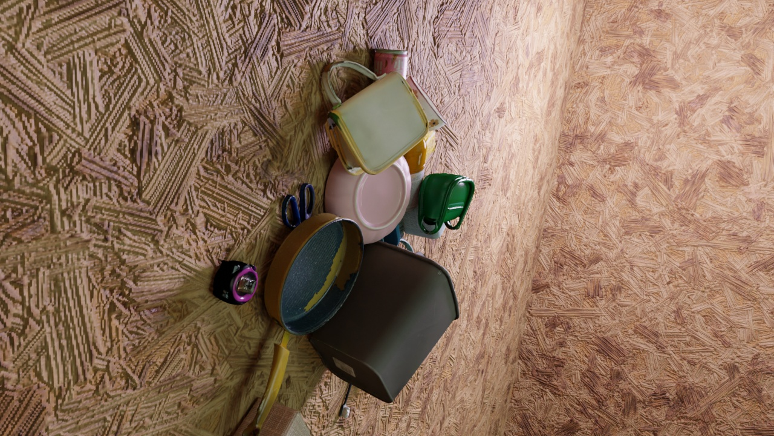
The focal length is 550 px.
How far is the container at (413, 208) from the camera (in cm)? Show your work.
Edge pixels: (412, 175), (439, 238)
Actual span ≈ 14.6 cm
Span in pixels = √((439 − 412)² + (238 − 175)²) = 69 px
Depth = focal length × actual span ÷ span in pixels = 550 × 14.6 ÷ 69 = 116.4 cm
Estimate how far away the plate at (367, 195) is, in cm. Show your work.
Edge pixels: (323, 198), (410, 198)
Actual span ≈ 15.0 cm
Span in pixels = 410 − 323 = 87 px
Depth = focal length × actual span ÷ span in pixels = 550 × 15.0 ÷ 87 = 94.8 cm
